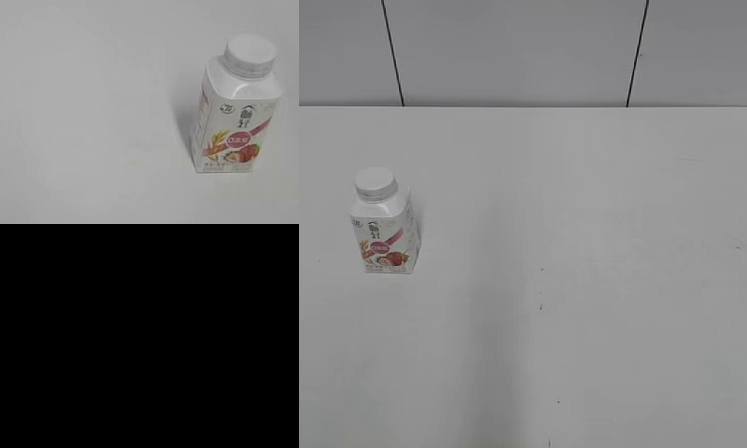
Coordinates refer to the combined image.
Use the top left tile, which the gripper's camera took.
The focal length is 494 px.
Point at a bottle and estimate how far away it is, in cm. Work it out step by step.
Pixel: (238, 123)
Endpoints: (224, 173), (252, 35)
Size in pixels = sqrt((252 - 224)^2 + (173 - 35)^2) = 141 px
Actual size: about 12.6 cm
Depth = focal length * actual size / size in pixels = 494 * 12.6 / 141 = 44.1 cm
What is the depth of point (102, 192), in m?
0.440
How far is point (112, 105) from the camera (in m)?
0.513
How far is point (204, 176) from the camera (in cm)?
45.6
